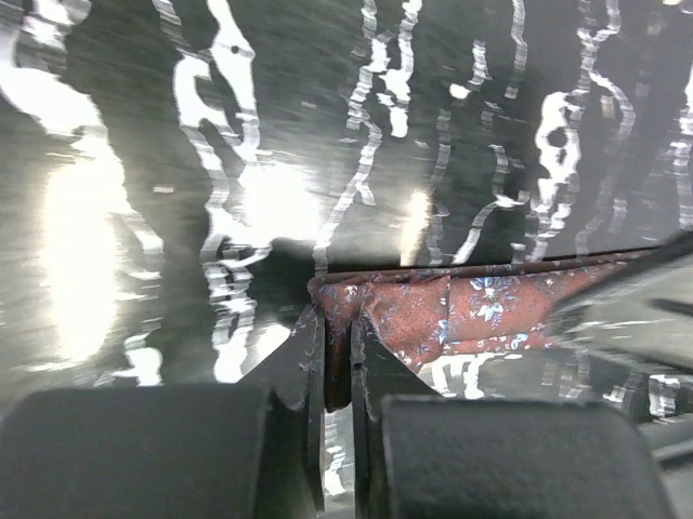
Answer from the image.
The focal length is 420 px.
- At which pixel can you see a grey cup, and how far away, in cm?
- Not found.
- Locate the cloth and estimate the distance from the camera (cm).
- x=476, y=308, 19.9 centimeters
